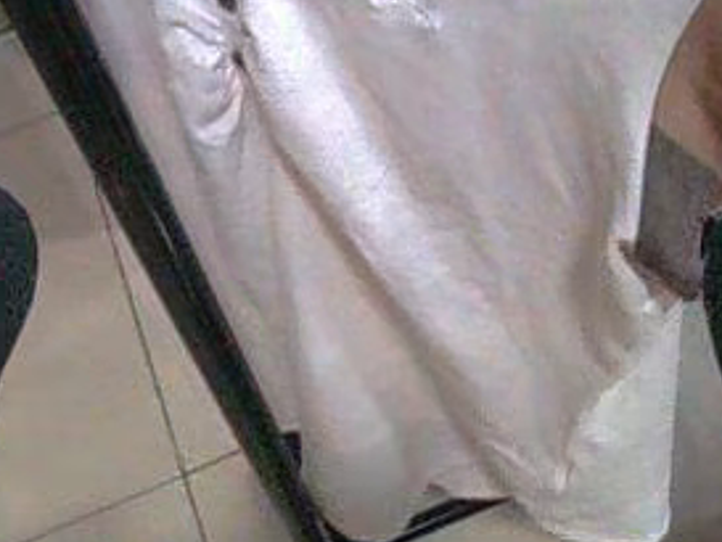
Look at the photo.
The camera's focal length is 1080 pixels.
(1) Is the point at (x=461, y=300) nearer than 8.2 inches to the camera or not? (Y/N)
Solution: N
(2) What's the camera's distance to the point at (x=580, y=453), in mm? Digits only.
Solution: 536
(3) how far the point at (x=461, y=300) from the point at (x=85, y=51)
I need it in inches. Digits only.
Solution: 7.7
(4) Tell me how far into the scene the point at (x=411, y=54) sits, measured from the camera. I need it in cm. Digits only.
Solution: 37.4
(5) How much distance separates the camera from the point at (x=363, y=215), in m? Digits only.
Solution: 0.440
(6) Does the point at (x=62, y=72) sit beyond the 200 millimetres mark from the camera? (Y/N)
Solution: Y
